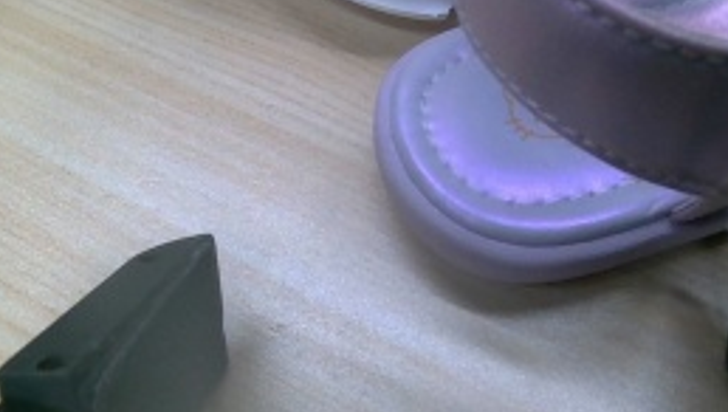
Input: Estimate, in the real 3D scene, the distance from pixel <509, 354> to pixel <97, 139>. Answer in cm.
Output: 9.1 centimetres.
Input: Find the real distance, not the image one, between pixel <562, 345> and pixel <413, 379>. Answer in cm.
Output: 2.5 centimetres.
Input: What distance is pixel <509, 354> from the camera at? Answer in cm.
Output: 9.8 centimetres.
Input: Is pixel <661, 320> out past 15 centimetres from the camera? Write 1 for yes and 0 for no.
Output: 0
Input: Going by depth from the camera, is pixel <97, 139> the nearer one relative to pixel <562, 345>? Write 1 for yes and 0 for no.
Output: 0
